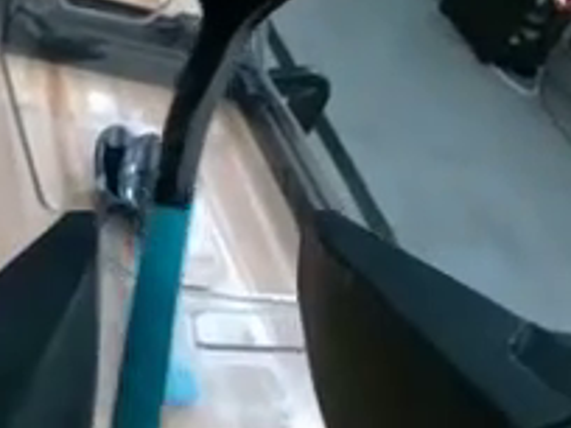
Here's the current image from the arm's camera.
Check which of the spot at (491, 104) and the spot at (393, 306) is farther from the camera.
The spot at (491, 104) is the more distant one.
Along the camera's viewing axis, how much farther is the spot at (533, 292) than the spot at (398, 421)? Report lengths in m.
It's 2.381 m deeper.
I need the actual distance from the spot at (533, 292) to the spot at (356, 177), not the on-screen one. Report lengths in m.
They're about 0.519 m apart.
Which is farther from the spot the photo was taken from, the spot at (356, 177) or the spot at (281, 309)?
The spot at (356, 177), I'd say.
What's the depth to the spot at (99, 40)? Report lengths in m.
0.608 m, roughly.
